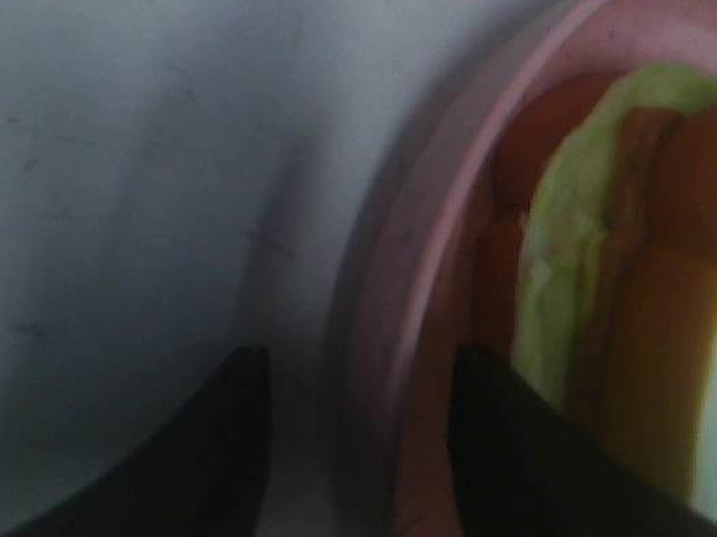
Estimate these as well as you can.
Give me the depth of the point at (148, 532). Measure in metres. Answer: Around 0.068 metres.
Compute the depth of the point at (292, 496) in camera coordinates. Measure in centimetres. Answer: About 13.6 centimetres.
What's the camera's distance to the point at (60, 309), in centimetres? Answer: Roughly 10.8 centimetres.
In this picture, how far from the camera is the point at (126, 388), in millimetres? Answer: Its depth is about 115 millimetres.
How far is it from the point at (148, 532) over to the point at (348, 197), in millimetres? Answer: It comes to 78 millimetres.
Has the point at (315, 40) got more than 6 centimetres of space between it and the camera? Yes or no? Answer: yes
